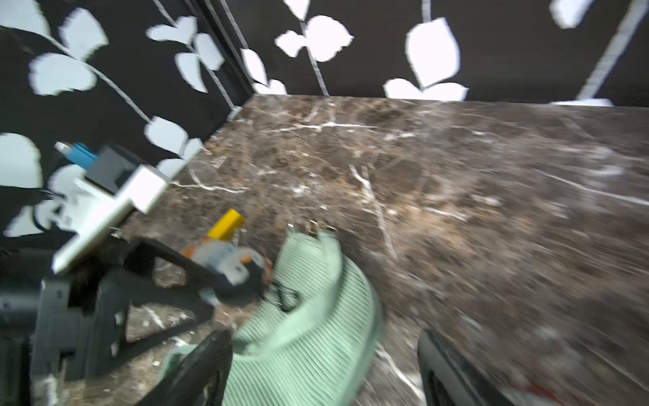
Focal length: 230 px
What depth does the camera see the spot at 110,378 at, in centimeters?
30.6
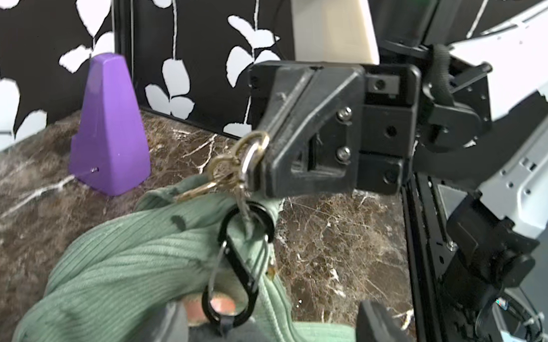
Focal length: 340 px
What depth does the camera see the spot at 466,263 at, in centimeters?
45.1
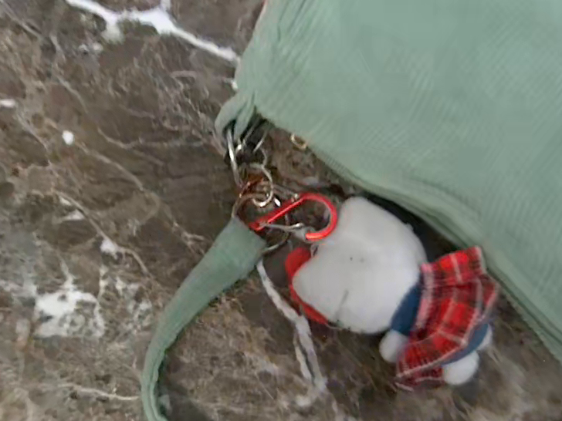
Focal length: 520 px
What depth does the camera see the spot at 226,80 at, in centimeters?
29.6
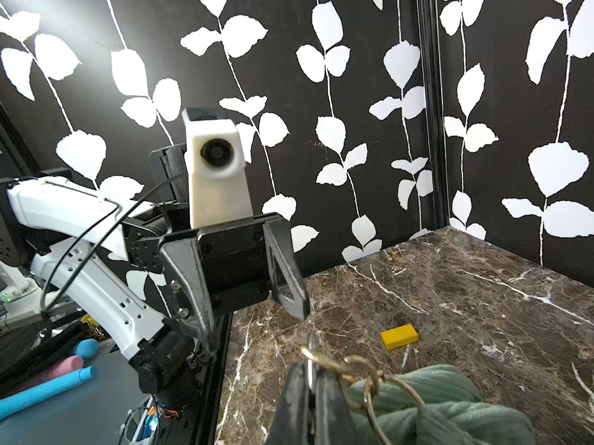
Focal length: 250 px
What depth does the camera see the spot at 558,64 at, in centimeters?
40.0
